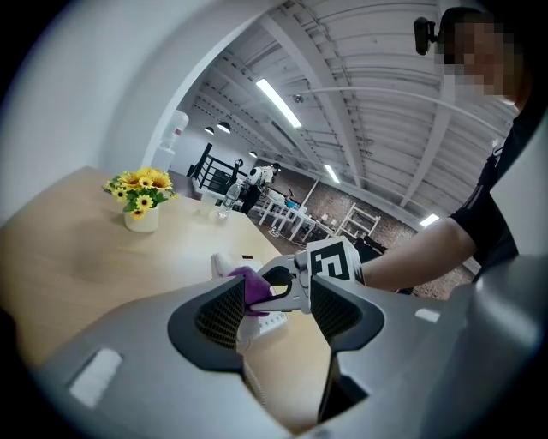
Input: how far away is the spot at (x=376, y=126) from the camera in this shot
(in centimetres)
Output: Looks like 162.5 cm.
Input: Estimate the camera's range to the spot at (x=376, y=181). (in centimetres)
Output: Approximately 330.1 cm.
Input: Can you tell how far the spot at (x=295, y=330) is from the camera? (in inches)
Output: I'd say 11.0 in.
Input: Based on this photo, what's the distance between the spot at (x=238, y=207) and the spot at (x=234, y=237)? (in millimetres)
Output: About 2820 mm.
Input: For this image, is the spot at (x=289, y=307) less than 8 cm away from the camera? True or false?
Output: False
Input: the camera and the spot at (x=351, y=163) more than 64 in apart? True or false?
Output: True
